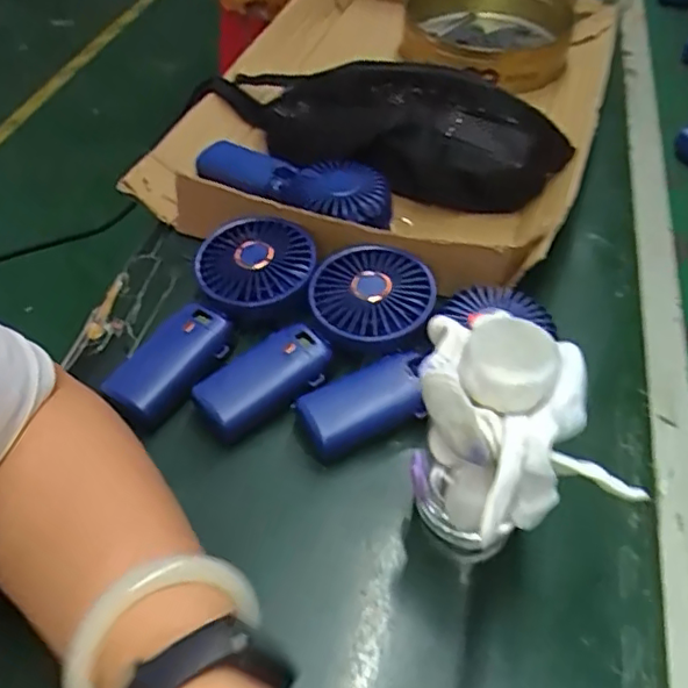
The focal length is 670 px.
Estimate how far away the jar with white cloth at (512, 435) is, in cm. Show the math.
Endpoints: (488, 312), (488, 557)
Real span ~ 12.5 cm
Span in pixels = 557 - 312 = 245 px
Depth = focal length * real span / span in pixels = 670 * 12.5 / 245 = 34.2 cm
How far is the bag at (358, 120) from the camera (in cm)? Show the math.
Endpoints: (213, 78), (553, 178)
Real span ~ 31.8 cm
Span in pixels = sqrt((553 - 213)**2 + (178 - 78)**2) = 354 px
Depth = focal length * real span / span in pixels = 670 * 31.8 / 354 = 60.2 cm
